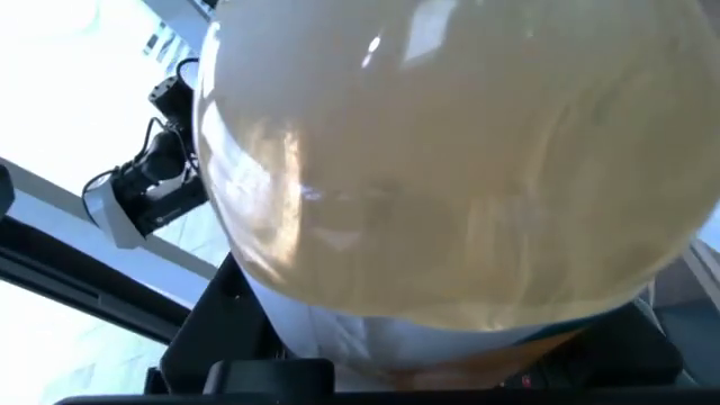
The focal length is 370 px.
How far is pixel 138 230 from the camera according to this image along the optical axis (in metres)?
0.439

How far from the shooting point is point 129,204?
1.397ft

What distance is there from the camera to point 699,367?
0.862 m

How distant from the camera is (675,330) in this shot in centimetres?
92.0

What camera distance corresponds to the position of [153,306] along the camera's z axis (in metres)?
0.273

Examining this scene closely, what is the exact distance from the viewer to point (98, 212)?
1.373 feet

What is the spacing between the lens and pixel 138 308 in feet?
0.866
